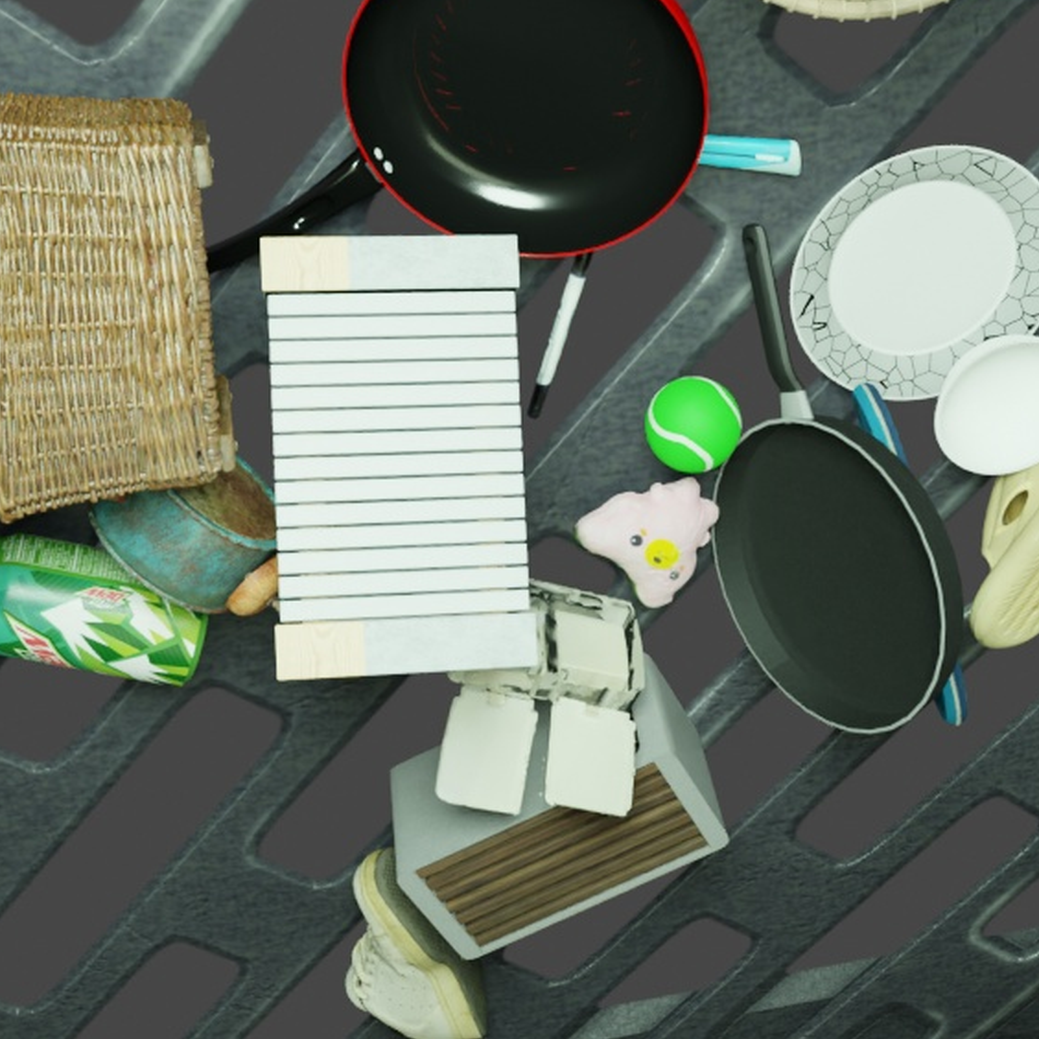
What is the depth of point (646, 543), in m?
1.187
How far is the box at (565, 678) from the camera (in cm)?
120.0
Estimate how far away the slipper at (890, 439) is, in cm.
122.1
